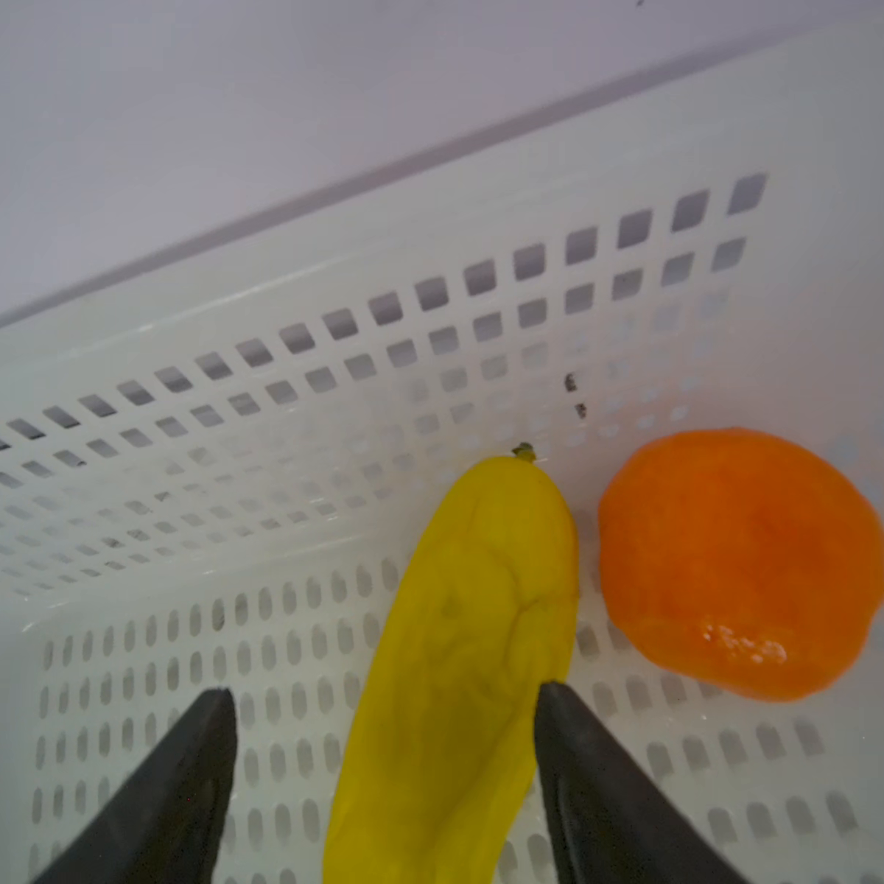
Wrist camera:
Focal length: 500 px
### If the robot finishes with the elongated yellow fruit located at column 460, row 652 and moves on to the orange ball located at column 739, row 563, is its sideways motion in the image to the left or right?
right

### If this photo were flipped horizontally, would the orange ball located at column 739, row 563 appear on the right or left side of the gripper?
left

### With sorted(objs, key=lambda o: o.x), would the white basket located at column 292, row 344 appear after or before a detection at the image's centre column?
before

